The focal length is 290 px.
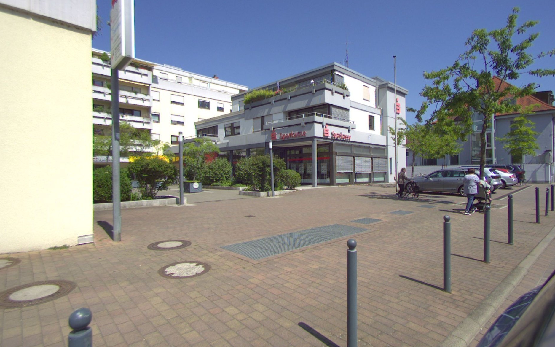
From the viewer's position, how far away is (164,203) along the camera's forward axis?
12527 mm

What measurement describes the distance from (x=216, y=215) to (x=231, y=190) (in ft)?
43.3

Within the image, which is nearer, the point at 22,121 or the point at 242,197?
the point at 22,121

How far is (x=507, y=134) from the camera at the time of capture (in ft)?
88.4

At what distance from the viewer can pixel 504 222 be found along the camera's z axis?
329 inches

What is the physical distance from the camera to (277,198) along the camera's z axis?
1449 centimetres

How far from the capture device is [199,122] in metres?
35.5

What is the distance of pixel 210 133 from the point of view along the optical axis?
113 ft

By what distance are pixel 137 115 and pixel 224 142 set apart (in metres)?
15.9

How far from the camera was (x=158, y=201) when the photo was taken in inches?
486

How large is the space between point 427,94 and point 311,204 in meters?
7.07

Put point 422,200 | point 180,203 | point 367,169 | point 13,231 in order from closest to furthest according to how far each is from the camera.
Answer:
point 13,231, point 180,203, point 422,200, point 367,169

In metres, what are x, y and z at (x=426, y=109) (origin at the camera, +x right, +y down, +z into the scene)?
(6.37, -2.62, 12.64)

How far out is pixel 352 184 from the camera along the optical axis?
2397 cm

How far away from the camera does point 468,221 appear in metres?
8.25

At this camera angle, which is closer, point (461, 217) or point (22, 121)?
point (22, 121)

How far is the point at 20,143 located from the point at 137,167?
718 centimetres

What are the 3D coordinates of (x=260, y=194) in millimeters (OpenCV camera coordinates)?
(-973, 1104, 16460)

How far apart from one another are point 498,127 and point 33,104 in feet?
135

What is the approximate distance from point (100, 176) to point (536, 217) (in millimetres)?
14830

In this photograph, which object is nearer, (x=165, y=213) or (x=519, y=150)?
(x=165, y=213)

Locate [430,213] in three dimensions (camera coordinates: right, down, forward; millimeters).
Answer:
(5010, 1267, 9691)

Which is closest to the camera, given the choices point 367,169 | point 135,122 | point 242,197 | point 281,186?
point 242,197
